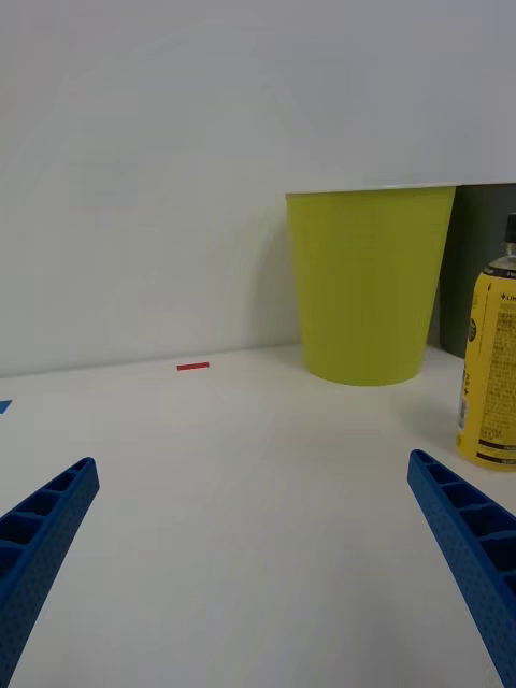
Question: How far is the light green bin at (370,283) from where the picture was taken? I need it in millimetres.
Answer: 466

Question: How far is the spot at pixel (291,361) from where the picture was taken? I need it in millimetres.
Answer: 605

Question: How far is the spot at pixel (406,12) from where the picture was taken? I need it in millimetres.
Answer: 551

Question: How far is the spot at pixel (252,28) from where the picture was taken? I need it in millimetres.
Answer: 522

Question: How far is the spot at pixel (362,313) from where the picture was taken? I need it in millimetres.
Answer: 483

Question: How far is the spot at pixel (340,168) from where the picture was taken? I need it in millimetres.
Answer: 596

